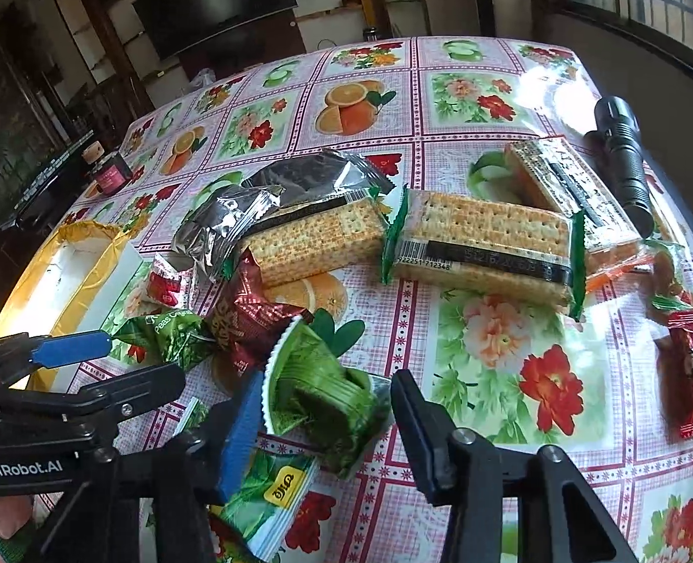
I need the actual distance from the flat green packet at (x=270, y=505) to the crumpled green snack pack at (x=321, y=398), not the on-screen one. No need to be exact. Answer: 55 mm.
I need the actual distance from point (x=137, y=359) to point (x=269, y=394), not the on-screen one. No need to be exact. Answer: 127 mm.
I need the actual distance from point (x=519, y=68) to point (x=159, y=441), not the on-screen one. No need to be exact. Answer: 461 mm.
I need the actual distance from point (x=208, y=476) to point (x=289, y=525), not the on-screen one. No need to be exact. Answer: 63 mm.
Determine whether point (x=193, y=235) is positioned farther from the camera than the flat green packet at (x=270, y=505). Answer: Yes.
